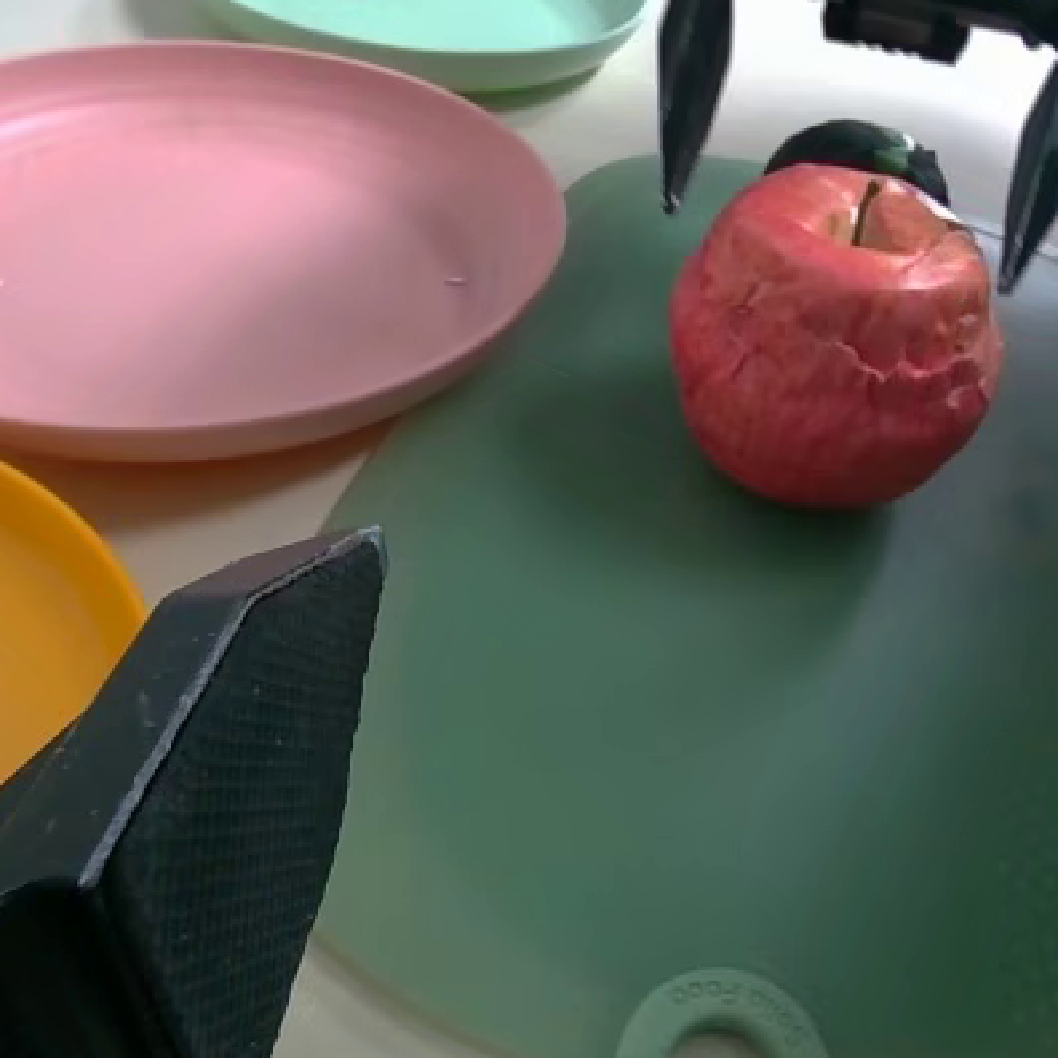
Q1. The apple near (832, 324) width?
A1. roughly 7.1 centimetres

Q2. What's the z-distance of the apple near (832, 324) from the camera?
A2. roughly 21.0 centimetres

